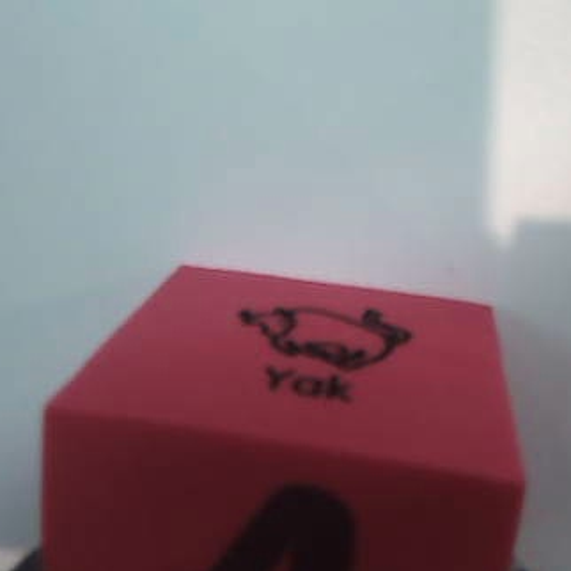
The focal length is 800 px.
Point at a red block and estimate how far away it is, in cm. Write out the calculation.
Pixel: (282, 463)
Edges: (45, 459), (518, 459)
Size in pixels = 518 − 45 = 473 px
True size ≈ 4.9 cm
Distance from the camera = focal length × true size / size in pixels = 800 × 4.9 / 473 = 8.3 cm
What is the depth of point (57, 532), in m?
0.086
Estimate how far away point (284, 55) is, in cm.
12.3
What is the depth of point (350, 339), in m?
0.109
